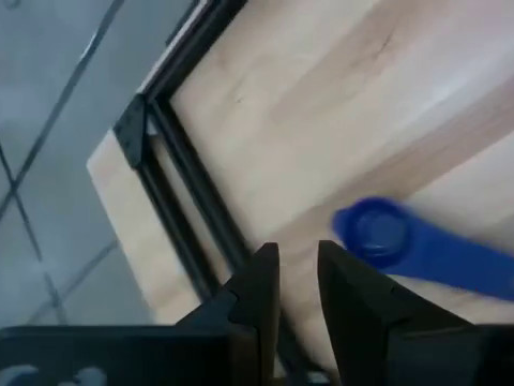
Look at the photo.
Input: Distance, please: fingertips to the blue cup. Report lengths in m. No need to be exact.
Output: Straight-line range from the fingertips to the blue cup: 0.16 meters.
